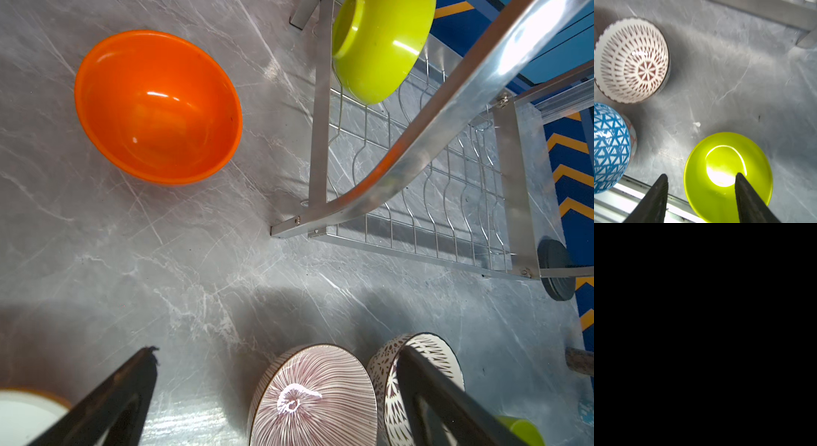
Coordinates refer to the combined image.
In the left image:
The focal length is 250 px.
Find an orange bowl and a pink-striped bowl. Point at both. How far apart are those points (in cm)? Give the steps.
Orange bowl: pixel (157, 109), depth ≈ 20.9 cm
Pink-striped bowl: pixel (314, 398), depth ≈ 23.2 cm
Difference in the image plane ≈ 27.7 cm
Depth difference = 23.2 - 20.9 = 2.3 cm
Distance = √(difference in the image plane² + depth difference²) = √(27.7² + 2.3²) = 27.8 cm
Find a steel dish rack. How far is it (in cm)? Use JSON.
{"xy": [426, 146], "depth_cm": 11.9}
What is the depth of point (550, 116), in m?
0.658
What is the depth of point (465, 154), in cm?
44.8
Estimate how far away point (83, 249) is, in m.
0.192
